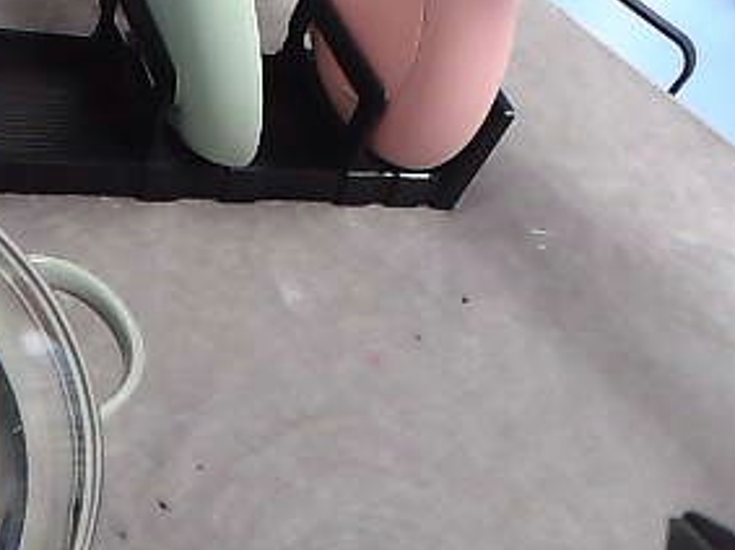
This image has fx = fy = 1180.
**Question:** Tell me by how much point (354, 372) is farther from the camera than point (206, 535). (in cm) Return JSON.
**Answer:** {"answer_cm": 11.0}

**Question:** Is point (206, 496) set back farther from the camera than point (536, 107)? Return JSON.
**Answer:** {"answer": false}

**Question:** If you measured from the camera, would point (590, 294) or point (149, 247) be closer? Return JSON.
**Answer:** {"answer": "point (149, 247)"}

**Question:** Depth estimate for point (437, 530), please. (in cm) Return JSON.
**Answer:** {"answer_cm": 56.5}

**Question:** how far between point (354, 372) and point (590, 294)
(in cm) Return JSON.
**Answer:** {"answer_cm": 20.6}

